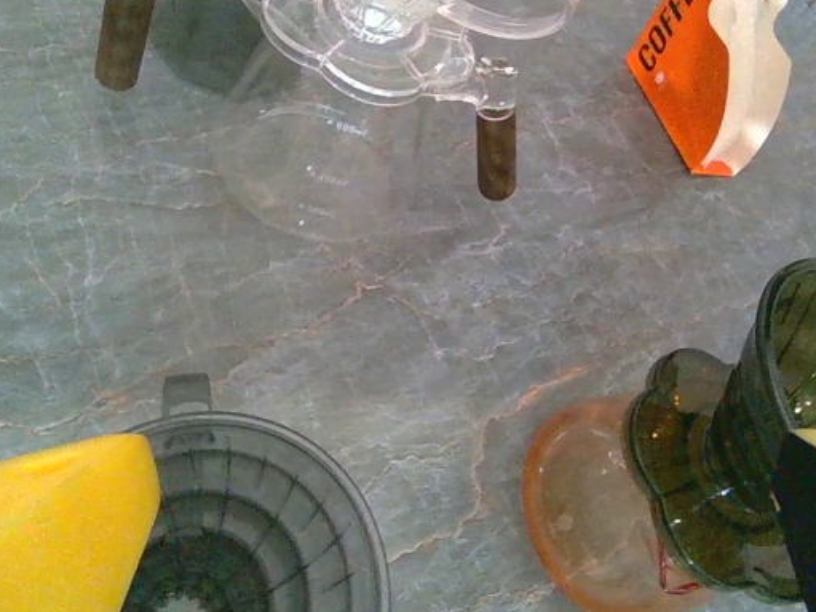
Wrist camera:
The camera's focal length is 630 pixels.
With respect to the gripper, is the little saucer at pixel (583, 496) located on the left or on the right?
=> right
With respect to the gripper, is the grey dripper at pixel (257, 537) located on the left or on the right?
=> left
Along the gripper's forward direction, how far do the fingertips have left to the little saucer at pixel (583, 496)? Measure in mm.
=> 157 millimetres
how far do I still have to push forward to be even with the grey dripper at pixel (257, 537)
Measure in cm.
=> 7.4 centimetres
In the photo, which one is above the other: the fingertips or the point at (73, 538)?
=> the fingertips
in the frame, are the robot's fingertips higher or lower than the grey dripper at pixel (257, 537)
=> higher
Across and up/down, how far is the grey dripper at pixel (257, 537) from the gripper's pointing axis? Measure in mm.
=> left: 69 millimetres, down: 111 millimetres
